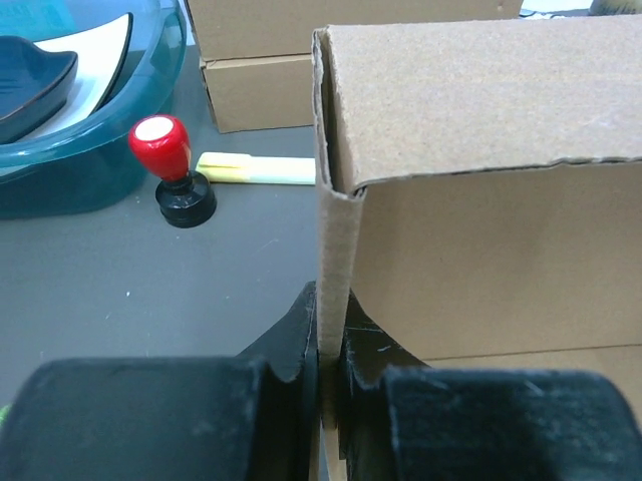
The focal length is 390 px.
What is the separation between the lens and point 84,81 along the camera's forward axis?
31.9cm

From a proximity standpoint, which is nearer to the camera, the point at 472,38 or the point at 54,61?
the point at 472,38

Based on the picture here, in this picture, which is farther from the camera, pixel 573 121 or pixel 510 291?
pixel 510 291

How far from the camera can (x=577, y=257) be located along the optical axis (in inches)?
6.53

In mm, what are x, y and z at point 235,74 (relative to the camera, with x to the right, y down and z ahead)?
(-74, -135, 315)

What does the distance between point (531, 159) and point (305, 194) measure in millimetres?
249

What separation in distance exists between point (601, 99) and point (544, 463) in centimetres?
7.6

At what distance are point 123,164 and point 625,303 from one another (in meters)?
0.32

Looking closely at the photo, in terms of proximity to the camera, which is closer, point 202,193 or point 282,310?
point 282,310

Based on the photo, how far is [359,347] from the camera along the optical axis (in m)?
0.09

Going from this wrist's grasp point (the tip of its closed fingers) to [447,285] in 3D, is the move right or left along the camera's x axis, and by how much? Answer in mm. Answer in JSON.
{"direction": "right", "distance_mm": 53}

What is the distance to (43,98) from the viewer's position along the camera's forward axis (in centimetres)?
28.3

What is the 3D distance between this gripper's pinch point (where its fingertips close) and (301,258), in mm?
126

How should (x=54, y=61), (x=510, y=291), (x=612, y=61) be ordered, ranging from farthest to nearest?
(x=54, y=61) → (x=510, y=291) → (x=612, y=61)

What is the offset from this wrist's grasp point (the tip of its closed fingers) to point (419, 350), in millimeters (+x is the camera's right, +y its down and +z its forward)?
(49, 39, 60)

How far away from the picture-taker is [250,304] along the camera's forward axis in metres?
0.25

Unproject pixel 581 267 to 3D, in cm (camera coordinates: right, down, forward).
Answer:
(11.2, 1.1, 17.0)

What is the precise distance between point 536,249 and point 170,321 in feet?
0.69

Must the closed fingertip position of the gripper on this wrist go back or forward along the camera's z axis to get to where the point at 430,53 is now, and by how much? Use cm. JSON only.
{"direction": "back", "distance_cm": 6.1}

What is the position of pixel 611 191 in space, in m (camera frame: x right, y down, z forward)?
(0.105, -0.018, 0.142)

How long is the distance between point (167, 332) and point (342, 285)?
202 mm

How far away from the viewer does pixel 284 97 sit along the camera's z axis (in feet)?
1.10

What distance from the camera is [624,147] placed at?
0.07 metres

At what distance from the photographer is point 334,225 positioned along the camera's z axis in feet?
0.21

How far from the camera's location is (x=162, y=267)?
27.2cm

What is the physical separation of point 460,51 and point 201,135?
0.30 m

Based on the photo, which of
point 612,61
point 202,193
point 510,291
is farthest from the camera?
point 202,193
